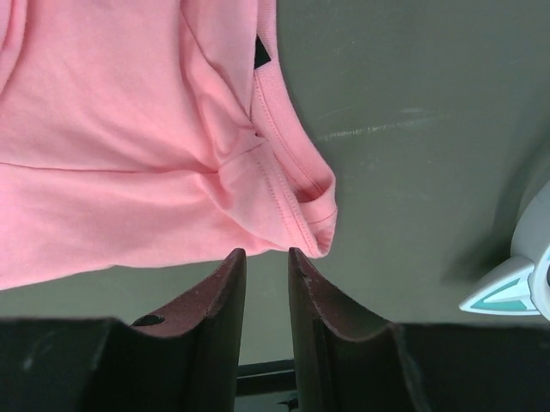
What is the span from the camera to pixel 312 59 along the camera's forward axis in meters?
0.166

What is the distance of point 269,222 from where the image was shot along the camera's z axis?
18.0 centimetres

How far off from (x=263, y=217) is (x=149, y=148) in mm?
69

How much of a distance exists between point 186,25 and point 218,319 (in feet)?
0.436

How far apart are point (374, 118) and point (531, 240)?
4.56 inches

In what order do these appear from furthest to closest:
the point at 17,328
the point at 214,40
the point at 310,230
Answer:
1. the point at 310,230
2. the point at 214,40
3. the point at 17,328

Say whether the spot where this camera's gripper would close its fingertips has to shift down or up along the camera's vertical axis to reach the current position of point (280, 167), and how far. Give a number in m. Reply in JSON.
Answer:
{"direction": "up", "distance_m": 0.042}

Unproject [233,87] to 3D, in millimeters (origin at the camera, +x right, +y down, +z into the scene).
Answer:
(-20, -59, 163)

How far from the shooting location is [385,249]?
0.222 meters

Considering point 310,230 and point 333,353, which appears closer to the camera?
point 333,353

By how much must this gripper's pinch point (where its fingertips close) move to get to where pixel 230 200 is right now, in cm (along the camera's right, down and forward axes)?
(-2.0, -2.5, 2.9)

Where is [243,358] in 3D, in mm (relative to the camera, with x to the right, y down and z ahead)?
(-26, 122, 274)

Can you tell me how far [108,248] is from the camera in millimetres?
191

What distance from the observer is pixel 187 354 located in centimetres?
4.8

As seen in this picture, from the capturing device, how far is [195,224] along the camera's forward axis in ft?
0.623

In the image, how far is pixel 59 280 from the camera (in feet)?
0.756

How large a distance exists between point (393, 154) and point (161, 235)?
13.9 cm

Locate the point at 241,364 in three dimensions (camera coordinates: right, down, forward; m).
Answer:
(-0.027, 0.129, 0.278)

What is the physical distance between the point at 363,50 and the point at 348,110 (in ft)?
0.097

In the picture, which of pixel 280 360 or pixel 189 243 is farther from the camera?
pixel 280 360

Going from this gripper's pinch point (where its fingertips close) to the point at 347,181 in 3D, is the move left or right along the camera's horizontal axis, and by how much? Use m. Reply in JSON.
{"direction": "right", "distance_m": 0.046}

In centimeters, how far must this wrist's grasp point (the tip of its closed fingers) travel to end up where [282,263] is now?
8.0

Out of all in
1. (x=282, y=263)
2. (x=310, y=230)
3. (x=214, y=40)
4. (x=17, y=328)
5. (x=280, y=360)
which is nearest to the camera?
(x=17, y=328)

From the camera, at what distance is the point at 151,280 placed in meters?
0.232

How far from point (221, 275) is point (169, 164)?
92 mm

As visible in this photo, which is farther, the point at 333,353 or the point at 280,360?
the point at 280,360

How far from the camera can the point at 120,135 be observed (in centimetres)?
17.0
